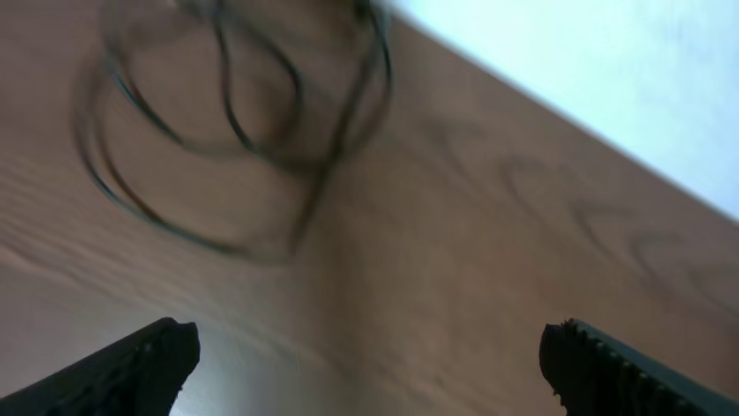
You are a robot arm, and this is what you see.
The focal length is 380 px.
### i need the depth for the surface at (230, 117)
Use centimeters.
About 33 cm

### Quick one: depth of the surface at (155, 272)? Use centimeters.
About 29 cm

### distance from the surface at (142, 124) to the surface at (168, 313)? Use centimeters.
About 15 cm

### Distance of the surface at (142, 124) from the lens? Use centimeters.
About 30 cm

### Depth comparison between the surface at (380, 394) and the surface at (168, 313): which is farther?
The surface at (380, 394)

### The surface at (155, 272) from the surface at (230, 117), distance? Use centimeters.
About 14 cm

### How far does the surface at (713, 56) lie from the point of view of this shot? Use centimeters.
About 31 cm

